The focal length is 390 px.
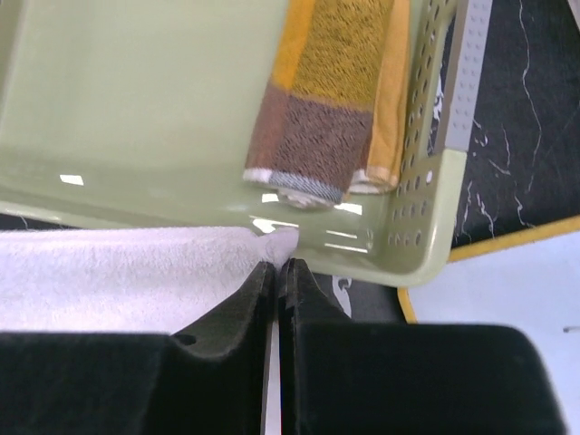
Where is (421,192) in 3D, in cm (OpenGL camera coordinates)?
(6.5, 1.2, -19.3)

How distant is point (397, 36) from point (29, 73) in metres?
0.240

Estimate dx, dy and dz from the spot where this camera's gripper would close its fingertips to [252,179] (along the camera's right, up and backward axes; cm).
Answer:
(-1.6, 3.9, -6.4)

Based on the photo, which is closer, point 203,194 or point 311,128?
point 311,128

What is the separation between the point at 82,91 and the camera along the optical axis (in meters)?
0.264

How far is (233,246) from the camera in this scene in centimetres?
14.7

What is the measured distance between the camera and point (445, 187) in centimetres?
17.2

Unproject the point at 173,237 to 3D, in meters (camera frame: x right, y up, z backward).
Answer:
(-0.044, -0.008, -0.149)

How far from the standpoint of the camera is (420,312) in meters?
0.219

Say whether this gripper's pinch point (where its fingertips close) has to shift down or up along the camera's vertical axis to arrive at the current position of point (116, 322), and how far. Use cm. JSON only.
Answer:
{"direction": "down", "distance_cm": 2.1}

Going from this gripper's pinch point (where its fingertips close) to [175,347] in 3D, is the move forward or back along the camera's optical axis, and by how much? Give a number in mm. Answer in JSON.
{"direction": "back", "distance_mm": 111}

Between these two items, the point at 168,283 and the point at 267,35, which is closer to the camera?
the point at 168,283

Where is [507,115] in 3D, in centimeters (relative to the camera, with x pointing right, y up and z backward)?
(14.4, 6.7, -25.5)

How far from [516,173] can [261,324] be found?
224mm

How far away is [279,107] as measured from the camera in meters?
0.204

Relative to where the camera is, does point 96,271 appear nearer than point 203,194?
Yes

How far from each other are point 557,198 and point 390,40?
15.0cm

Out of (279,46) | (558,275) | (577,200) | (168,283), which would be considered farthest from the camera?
(577,200)

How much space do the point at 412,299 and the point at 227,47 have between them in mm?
198

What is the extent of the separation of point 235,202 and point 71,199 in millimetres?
108

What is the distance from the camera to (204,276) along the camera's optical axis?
0.147m

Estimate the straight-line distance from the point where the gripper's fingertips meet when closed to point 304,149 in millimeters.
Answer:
71

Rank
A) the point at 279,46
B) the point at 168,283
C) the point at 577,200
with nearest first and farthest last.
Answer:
1. the point at 168,283
2. the point at 279,46
3. the point at 577,200

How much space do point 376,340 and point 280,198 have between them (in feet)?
0.738

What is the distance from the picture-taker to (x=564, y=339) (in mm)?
182

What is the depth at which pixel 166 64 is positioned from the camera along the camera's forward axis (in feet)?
0.862

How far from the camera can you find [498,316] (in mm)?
196
